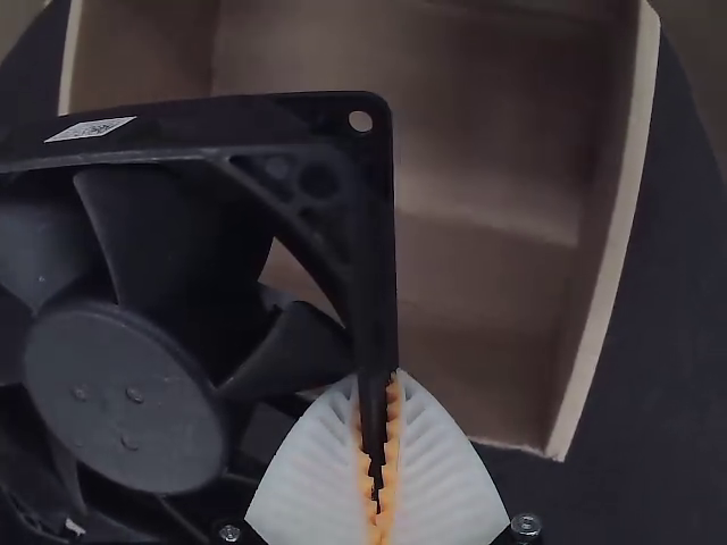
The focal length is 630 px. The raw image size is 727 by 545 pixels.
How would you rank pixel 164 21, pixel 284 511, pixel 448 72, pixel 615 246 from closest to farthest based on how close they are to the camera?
pixel 284 511 < pixel 615 246 < pixel 164 21 < pixel 448 72

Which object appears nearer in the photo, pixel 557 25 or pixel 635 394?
pixel 557 25

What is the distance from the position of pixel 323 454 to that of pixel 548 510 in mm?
186

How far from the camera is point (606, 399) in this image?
24.2 centimetres

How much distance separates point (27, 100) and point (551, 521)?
36.3 centimetres

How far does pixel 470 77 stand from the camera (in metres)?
0.224

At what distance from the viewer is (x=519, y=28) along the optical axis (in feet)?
0.698

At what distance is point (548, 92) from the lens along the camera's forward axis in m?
0.217

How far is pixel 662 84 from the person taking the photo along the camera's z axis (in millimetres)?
203

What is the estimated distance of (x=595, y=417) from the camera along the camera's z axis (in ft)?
0.805

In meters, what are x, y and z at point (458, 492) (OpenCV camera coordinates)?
(0.016, 0.039, 0.112)

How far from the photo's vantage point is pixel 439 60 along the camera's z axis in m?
0.226

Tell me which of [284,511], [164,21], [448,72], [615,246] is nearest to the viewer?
[284,511]

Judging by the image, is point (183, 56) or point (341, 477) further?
point (183, 56)

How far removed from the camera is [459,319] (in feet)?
0.810

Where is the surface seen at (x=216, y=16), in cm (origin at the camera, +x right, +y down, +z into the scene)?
(-6.6, -11.4, 23.5)

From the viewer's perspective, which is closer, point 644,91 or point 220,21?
point 644,91

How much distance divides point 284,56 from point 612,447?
218 millimetres

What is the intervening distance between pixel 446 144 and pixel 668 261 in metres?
0.099

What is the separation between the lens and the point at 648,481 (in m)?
0.245

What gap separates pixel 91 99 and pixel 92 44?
0.062 feet

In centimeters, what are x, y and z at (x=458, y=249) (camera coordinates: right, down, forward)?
(3.3, -1.4, 24.3)

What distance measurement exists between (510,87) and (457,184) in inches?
1.72
